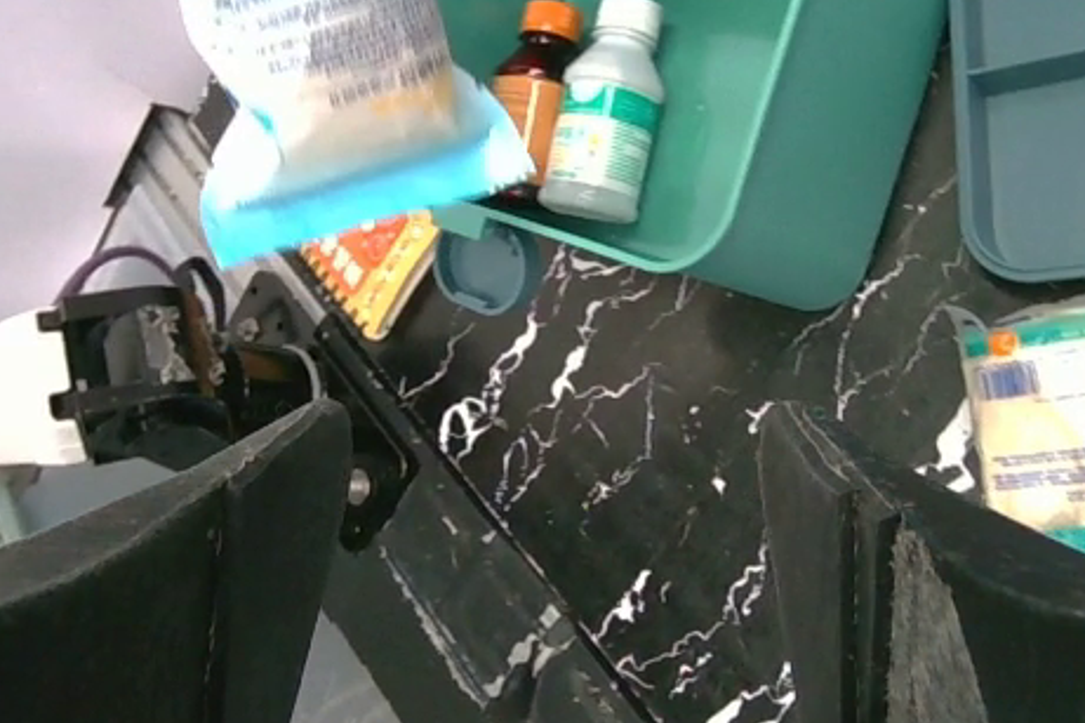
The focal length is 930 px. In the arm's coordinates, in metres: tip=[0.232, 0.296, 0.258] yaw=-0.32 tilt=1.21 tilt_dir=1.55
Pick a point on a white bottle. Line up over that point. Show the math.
White bottle: pixel (615, 93)
Where the gripper would land: (967, 473)
Error right in the image ≈ -0.120 m
Error up in the image ≈ 0.165 m
Image right, in the arm's axes = (cos(yaw), sin(yaw)) = (cos(-0.32), sin(-0.32)) = (0.949, -0.315)
Image up, in the arm's axes = (-sin(yaw), cos(yaw)) = (0.315, 0.949)
Move = error right × image right + error up × image up = -0.120 × (0.949, -0.315) + 0.165 × (0.315, 0.949) = (-0.062, 0.194) m
Target = tip + move = (0.232, 0.296) + (-0.062, 0.194) = (0.170, 0.490) m
Length of the move = √((-0.062)² + 0.194²) = 0.204 m
Lined up already (within 0.02 m)? 0.204 ≥ 0.02, so no
